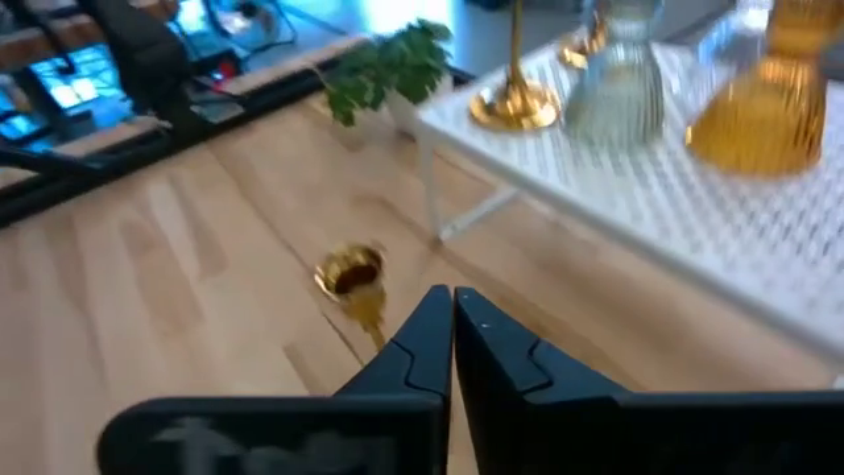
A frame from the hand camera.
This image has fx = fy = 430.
Operator: Need depth of the table candlestick at (351, 280) from the camera. In m, please.
Robot: 0.199m
Operator: Should you shift left or right to be lined up with the table candlestick at (351, 280)?
Robot: Left
